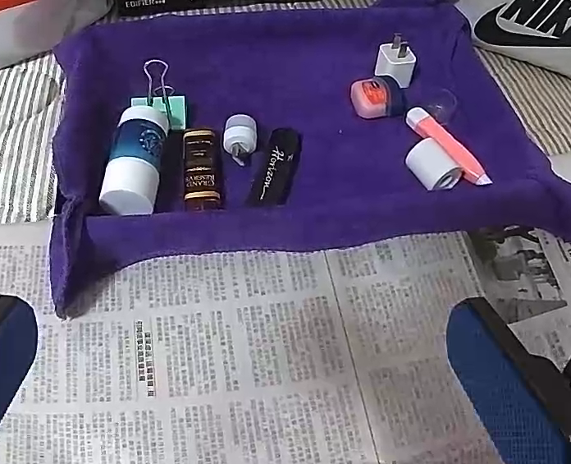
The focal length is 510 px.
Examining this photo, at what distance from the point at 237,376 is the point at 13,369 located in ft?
0.637

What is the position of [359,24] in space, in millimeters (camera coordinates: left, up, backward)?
(-69, 182, -418)

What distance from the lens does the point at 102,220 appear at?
284 mm

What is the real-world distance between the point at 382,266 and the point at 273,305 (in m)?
0.075

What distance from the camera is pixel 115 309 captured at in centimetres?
29.4

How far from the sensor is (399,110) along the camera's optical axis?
382 millimetres

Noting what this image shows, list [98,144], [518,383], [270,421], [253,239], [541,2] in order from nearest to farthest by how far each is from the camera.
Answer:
[518,383], [270,421], [253,239], [98,144], [541,2]

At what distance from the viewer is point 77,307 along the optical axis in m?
0.292

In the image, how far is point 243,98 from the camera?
15.35 inches

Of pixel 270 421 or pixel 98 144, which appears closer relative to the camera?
pixel 270 421

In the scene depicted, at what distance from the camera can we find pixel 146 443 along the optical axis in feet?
0.822

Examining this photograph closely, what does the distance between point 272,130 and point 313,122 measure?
4.0 cm

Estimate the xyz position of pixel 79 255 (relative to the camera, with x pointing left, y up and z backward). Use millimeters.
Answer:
(121, -16, -280)

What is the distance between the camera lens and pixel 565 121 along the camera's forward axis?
41.0 cm

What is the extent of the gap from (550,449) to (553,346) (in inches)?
10.28

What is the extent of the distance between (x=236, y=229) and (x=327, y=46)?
21.4cm

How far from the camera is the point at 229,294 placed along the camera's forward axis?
30.6 centimetres

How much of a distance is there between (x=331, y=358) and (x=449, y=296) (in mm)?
88

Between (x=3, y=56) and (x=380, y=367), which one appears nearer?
(x=380, y=367)

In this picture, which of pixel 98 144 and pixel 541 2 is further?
pixel 541 2

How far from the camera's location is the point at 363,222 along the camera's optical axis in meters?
0.309

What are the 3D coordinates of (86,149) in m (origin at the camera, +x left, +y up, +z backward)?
(0.136, 0.055, -0.323)

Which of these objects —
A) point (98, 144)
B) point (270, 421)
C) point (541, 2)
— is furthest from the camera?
point (541, 2)
